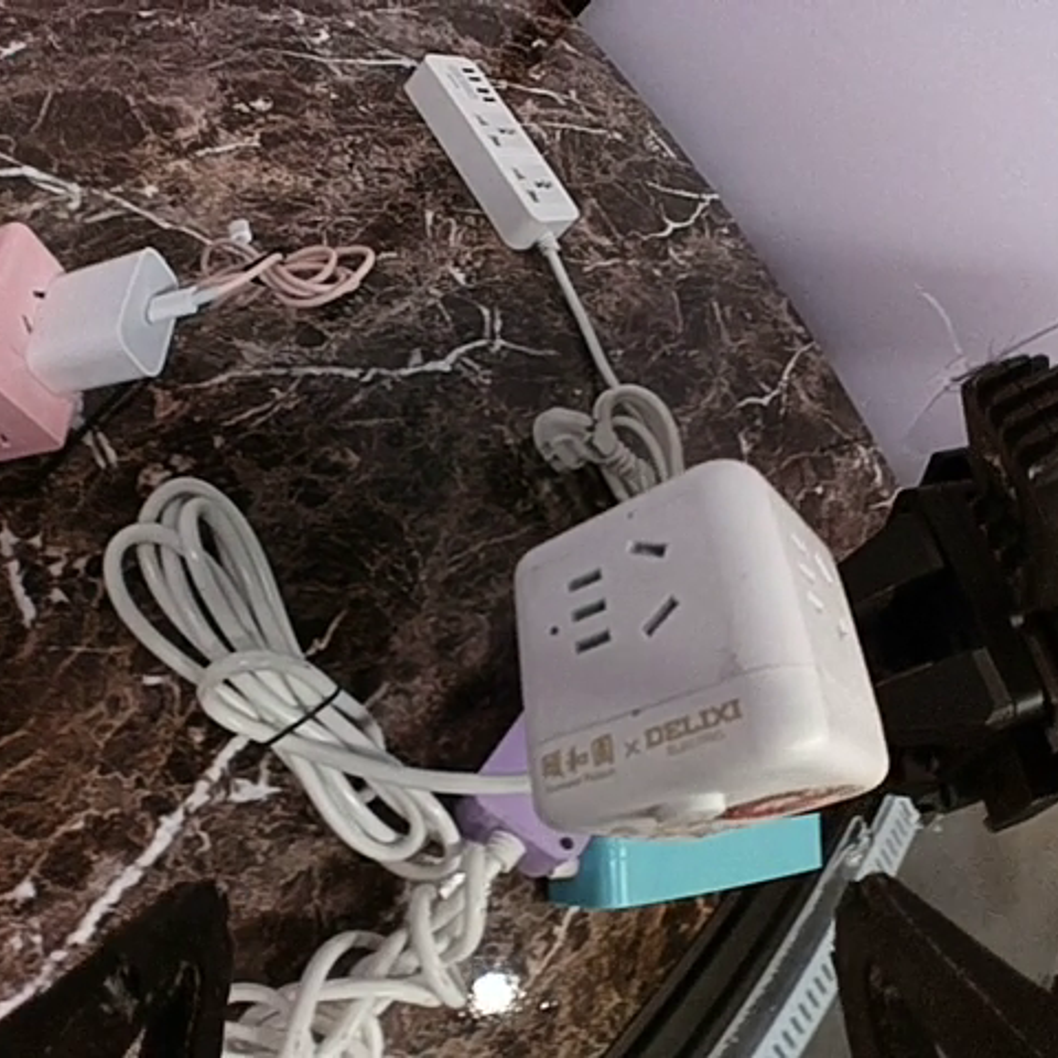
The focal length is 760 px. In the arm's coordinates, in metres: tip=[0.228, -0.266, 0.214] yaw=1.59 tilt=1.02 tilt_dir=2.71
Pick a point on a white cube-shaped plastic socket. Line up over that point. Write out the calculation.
White cube-shaped plastic socket: pixel (95, 340)
Where the gripper would land: (218, 883)
Offset right in the picture ≈ -0.081 m
Offset up in the picture ≈ 0.152 m
Picture right, in the arm's axes = (cos(yaw), sin(yaw)) = (cos(1.59), sin(1.59)) = (-0.019, 1.000)
Picture up, in the arm's axes = (-sin(yaw), cos(yaw)) = (-1.000, -0.019)
Move = offset right × picture right + offset up × picture up = -0.081 × (-0.019, 1.000) + 0.152 × (-1.000, -0.019) = (-0.150, -0.084) m
New position = tip + move = (0.228, -0.266) + (-0.150, -0.084) = (0.078, -0.350) m
Distance to move = √((-0.150)² + (-0.084)²) = 0.172 m
Already lined up (within 0.02 m)? 0.172 ≥ 0.02, so no
